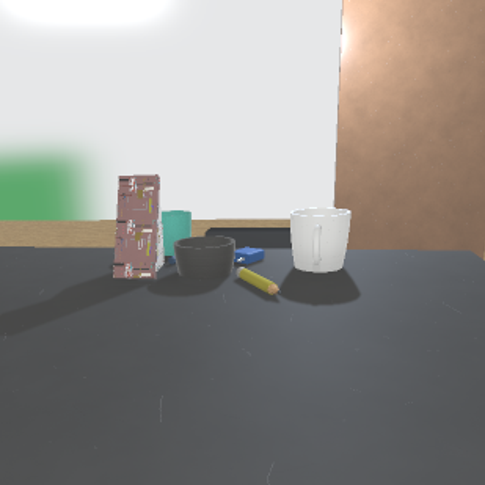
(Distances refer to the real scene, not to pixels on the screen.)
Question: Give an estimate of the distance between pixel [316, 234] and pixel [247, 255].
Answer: 0.14 m.

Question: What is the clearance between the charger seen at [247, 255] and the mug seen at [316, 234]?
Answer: 0.06 m.

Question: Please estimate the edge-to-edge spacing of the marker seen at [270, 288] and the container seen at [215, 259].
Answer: 0.02 m.

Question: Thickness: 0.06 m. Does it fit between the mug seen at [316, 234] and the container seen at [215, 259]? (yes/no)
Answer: Yes.

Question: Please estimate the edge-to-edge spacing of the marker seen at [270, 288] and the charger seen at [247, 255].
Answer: 0.06 m.

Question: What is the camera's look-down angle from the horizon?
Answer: 11 degrees.

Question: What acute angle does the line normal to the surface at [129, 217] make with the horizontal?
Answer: 27 degrees.

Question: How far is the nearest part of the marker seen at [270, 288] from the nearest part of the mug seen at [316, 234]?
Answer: 0.08 m.

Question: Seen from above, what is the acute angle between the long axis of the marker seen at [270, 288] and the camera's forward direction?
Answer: 25 degrees.

